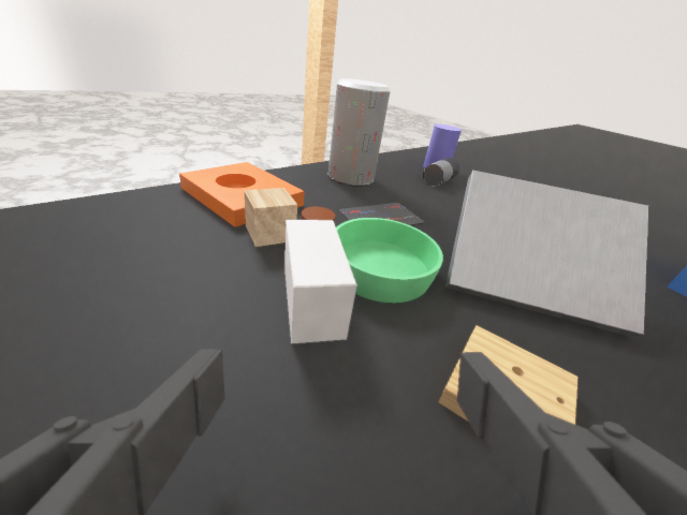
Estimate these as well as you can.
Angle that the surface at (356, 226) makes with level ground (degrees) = 84
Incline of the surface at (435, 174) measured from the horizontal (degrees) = 90
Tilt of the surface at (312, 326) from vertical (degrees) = 0
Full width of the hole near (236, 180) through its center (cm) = 4
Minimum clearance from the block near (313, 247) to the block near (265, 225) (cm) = 4
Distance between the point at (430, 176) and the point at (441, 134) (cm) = 9
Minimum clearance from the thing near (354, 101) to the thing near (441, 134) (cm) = 13
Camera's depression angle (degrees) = 34
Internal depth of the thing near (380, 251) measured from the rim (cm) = 2
